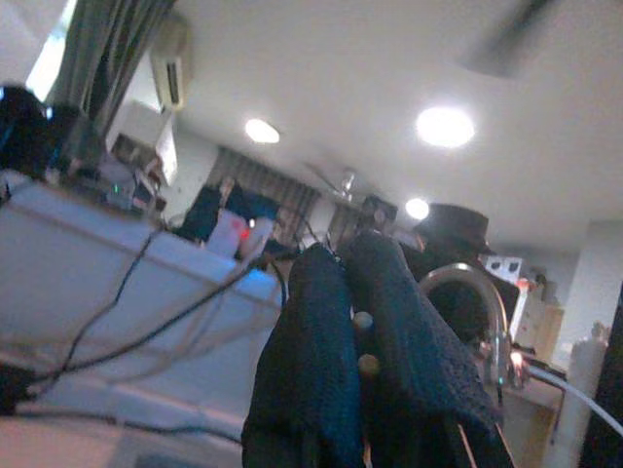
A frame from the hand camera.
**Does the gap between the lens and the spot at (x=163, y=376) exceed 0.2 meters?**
yes

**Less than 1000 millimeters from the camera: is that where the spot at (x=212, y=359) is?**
yes

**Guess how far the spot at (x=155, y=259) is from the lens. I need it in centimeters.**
~48.7 centimeters

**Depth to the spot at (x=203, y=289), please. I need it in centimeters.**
~50.9 centimeters

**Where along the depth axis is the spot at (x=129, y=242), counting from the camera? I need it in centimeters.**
~47.8 centimeters

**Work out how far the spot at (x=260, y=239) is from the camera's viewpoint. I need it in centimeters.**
~54.7 centimeters

